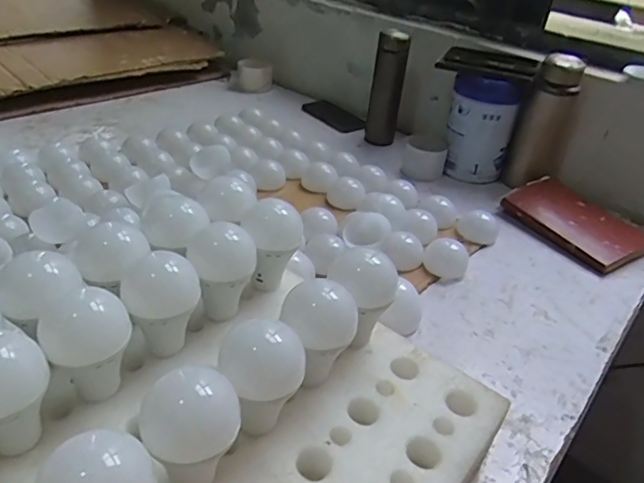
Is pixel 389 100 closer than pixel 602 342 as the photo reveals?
No

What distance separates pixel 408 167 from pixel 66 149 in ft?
2.048

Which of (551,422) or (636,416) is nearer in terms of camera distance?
(551,422)

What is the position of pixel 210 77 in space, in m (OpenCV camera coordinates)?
(-0.290, -0.427, 1.392)

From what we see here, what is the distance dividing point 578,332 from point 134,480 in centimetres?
59.7

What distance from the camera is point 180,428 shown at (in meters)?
0.352

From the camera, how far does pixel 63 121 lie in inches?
43.08

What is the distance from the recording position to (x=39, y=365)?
1.267 feet

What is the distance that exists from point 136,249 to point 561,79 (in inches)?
29.88

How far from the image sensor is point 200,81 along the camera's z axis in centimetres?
139.0

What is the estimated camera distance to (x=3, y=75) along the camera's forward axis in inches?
44.15

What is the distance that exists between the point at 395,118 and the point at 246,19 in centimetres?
56.7

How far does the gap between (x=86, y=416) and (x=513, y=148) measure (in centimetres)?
84.8

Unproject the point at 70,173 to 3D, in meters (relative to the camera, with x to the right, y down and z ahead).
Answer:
(-0.406, -0.110, 0.870)

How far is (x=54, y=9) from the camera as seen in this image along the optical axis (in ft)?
4.524

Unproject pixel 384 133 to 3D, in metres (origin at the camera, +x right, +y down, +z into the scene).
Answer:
(0.130, -0.225, 1.116)

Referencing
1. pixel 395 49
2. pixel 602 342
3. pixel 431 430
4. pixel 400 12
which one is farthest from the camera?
pixel 400 12

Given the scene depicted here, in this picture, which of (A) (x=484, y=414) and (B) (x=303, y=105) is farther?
(B) (x=303, y=105)

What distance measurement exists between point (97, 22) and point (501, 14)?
100.3 centimetres

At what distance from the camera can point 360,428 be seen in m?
0.459

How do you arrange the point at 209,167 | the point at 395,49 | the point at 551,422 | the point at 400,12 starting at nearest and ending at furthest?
the point at 551,422 < the point at 209,167 < the point at 395,49 < the point at 400,12

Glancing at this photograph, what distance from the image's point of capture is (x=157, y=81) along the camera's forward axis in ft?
4.228

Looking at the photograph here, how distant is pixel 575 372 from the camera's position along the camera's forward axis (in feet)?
2.116
